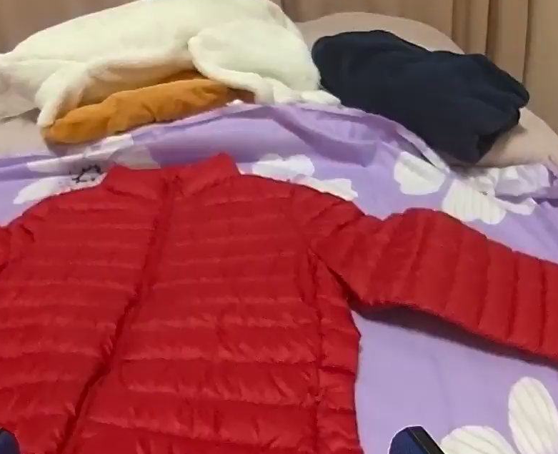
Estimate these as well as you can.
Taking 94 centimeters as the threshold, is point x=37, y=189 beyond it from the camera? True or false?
false
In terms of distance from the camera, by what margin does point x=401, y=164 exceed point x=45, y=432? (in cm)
30.8
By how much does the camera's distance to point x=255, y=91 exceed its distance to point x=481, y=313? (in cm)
24.1
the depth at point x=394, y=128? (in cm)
52.8
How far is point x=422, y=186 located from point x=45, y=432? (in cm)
44.4
